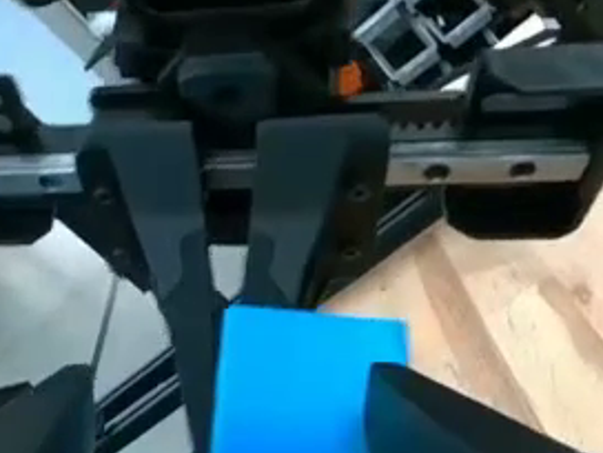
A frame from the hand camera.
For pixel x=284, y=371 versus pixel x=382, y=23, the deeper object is pixel x=382, y=23.
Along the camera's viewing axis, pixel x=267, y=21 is 18.1 cm out.
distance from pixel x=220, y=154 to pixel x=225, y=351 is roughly 7.8 cm
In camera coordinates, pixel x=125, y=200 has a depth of 16.7 cm.
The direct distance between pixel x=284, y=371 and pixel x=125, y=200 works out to 7.0 cm.
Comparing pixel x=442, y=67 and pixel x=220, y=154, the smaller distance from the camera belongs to pixel x=220, y=154.
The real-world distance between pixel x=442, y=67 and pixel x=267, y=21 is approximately 204.6 cm.
